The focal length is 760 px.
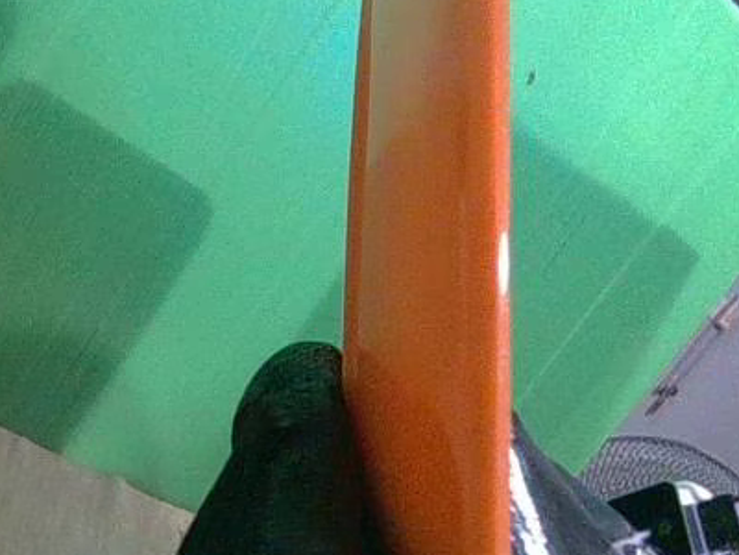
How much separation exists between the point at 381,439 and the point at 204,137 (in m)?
0.381

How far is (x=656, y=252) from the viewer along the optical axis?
56.6 cm

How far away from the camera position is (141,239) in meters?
0.427

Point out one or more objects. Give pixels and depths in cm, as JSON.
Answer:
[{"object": "plate", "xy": [433, 241], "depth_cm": 6.1}]

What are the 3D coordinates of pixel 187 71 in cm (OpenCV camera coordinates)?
(-9.9, -11.2, 41.0)

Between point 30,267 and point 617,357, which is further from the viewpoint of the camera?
point 617,357

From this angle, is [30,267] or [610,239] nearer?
[30,267]

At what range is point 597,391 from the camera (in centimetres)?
58.8

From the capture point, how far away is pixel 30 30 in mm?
374

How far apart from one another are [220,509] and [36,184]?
37.8 cm

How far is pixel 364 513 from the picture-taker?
6.9 cm

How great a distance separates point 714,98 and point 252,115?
323 millimetres

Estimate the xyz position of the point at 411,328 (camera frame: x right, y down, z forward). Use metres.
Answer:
(0.003, 0.004, 0.063)

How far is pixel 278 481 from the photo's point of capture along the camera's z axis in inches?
2.55

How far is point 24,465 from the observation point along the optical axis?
1.361ft

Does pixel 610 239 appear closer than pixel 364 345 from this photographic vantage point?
No

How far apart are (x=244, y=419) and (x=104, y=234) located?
0.371m

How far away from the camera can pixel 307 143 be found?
1.466 feet
